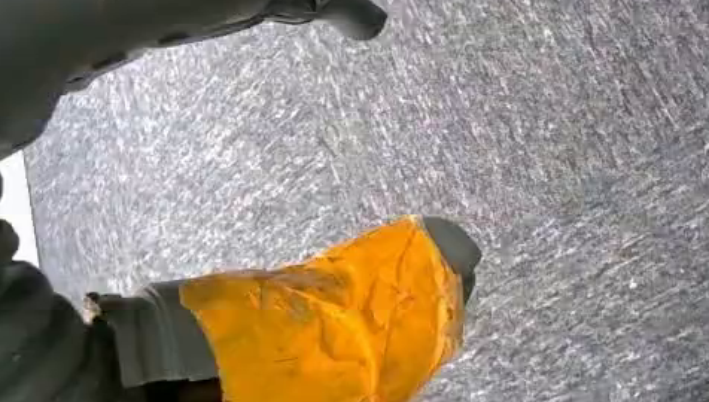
How far is the point at <392, 104> from where the picture was taken (meters)? Answer: Around 0.761 m
How far is the point at <580, 216> from where the picture was taken (meters)? Answer: Around 0.593 m
How much distance lies between the point at <292, 63> and the point at <392, 104>, point to point (meters)? Answer: Around 0.193 m
Find which of the point at <678, 121> and the point at <443, 151> lies farther from the camera. Answer: The point at <443, 151>
Where along the depth axis is the point at <601, 365>, counting from the camera (meters)? Answer: Around 0.577 m
What depth would a depth sensor at the camera report for the point at <629, 76> (meters)? Answer: Around 0.562 m
